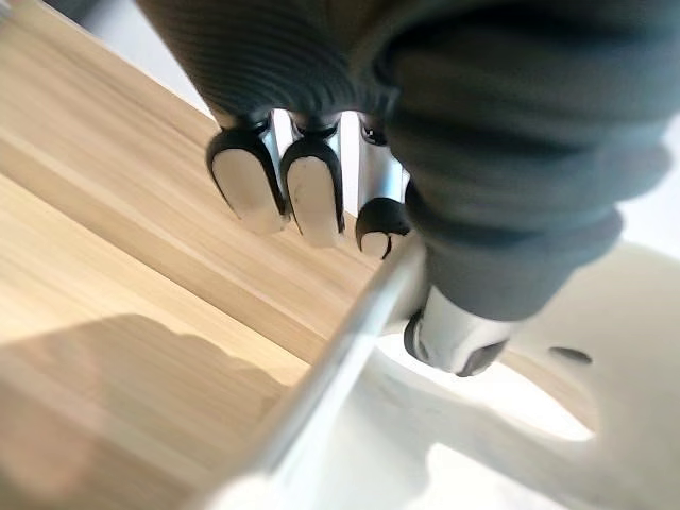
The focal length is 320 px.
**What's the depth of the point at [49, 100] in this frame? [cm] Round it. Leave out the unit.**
9

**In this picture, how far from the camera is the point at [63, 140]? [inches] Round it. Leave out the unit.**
4

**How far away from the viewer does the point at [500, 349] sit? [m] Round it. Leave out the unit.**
0.08

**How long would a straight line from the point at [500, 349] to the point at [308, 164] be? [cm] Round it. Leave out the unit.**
7

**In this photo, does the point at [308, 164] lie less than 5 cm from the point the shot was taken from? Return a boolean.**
false

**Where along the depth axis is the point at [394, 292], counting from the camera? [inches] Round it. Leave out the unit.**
3

